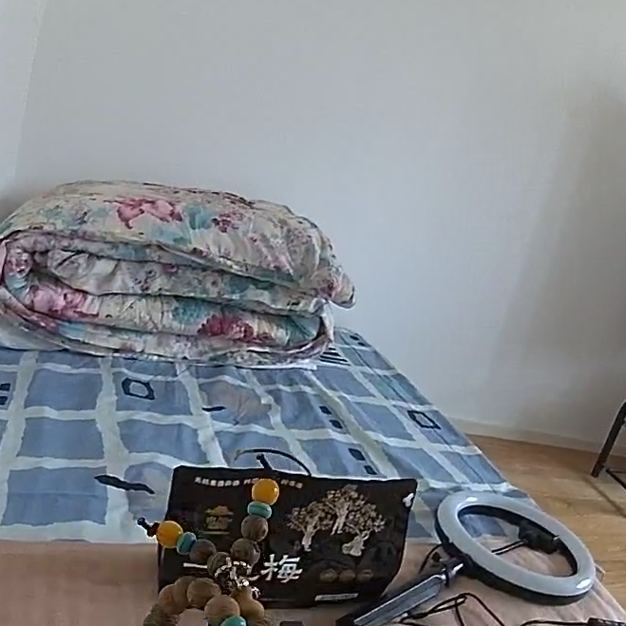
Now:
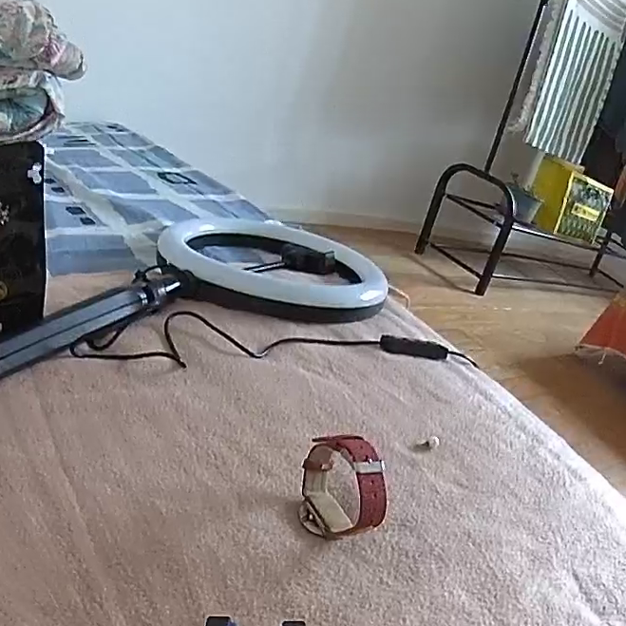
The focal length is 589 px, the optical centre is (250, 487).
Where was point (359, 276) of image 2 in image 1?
[576, 562]
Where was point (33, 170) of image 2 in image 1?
[407, 497]
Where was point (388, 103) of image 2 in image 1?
[583, 330]
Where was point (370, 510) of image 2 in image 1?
out of view
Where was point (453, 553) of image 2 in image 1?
out of view
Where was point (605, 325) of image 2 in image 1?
out of view
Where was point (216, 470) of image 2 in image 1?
out of view
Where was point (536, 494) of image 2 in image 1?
out of view
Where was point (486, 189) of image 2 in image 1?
out of view
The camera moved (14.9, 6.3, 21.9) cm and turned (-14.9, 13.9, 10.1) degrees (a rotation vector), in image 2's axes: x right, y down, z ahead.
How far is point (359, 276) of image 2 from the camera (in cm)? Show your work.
In image 1: (576, 562)
Lens distortion: too large to triangulate
Estimated depth ≈ 62.3 cm
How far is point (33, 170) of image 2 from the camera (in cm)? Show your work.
In image 1: (407, 497)
Lens distortion: too large to triangulate
Estimated depth ≈ 33.3 cm
